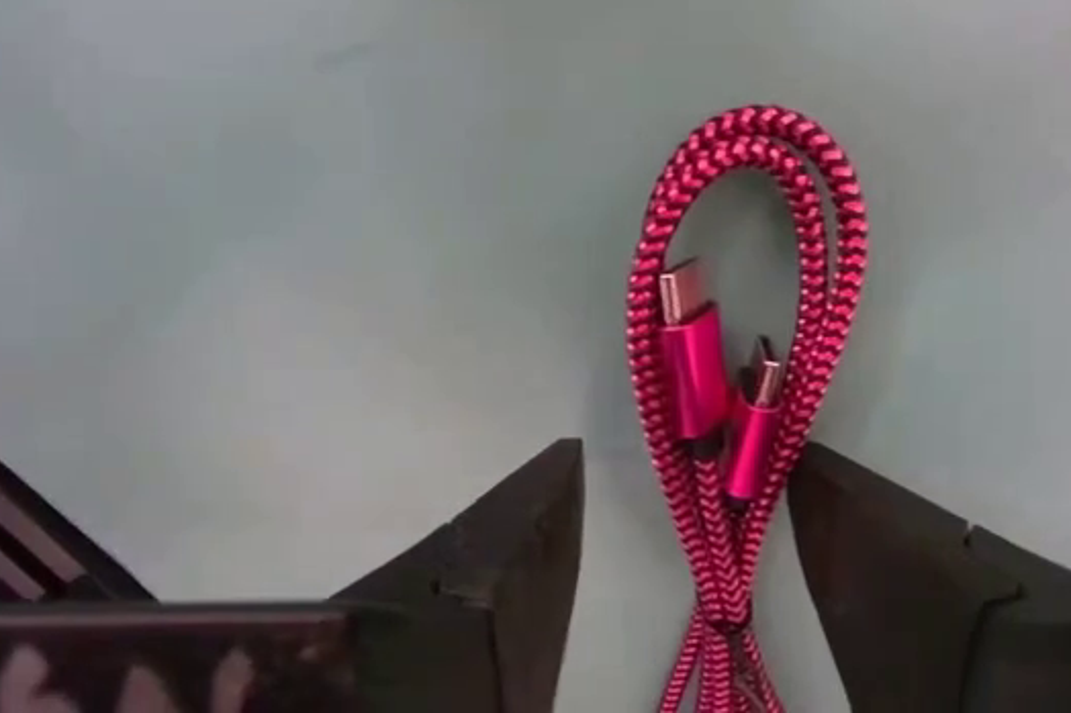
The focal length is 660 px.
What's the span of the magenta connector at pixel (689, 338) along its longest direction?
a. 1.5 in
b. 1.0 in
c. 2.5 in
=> b
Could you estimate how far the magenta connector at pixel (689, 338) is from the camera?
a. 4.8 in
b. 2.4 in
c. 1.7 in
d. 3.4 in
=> d
